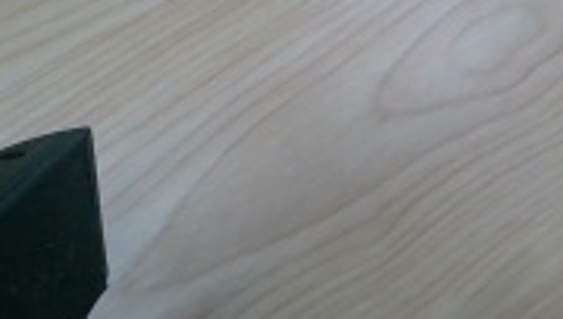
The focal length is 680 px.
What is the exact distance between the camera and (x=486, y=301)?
0.116 meters

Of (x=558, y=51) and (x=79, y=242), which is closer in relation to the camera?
(x=79, y=242)

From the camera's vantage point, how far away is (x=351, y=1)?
146 millimetres

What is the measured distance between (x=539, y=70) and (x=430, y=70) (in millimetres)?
23

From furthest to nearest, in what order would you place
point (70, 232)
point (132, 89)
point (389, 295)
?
point (132, 89) > point (389, 295) > point (70, 232)

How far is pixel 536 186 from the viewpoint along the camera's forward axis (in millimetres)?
125

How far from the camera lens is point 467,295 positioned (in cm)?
11.7

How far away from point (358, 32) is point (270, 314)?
6.2cm

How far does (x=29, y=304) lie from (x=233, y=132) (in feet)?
0.197

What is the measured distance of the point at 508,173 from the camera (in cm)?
12.7

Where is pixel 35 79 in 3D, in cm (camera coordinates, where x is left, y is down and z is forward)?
(4.8, -1.6, 14.0)

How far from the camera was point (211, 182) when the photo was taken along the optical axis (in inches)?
5.06

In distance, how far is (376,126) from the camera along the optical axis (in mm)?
132

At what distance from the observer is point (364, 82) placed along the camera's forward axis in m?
0.137

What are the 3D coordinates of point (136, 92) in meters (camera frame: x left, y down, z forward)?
(0.028, -0.013, 0.138)

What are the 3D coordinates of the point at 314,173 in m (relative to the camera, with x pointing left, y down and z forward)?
(-0.007, 0.003, 0.129)

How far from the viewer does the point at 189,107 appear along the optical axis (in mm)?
136

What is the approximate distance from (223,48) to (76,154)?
59 mm

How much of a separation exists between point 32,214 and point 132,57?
67 millimetres

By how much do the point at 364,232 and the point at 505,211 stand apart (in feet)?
0.088

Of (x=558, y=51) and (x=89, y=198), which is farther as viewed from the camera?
(x=558, y=51)

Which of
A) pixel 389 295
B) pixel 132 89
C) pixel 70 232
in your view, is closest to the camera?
pixel 70 232

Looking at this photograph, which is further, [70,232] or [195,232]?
[195,232]
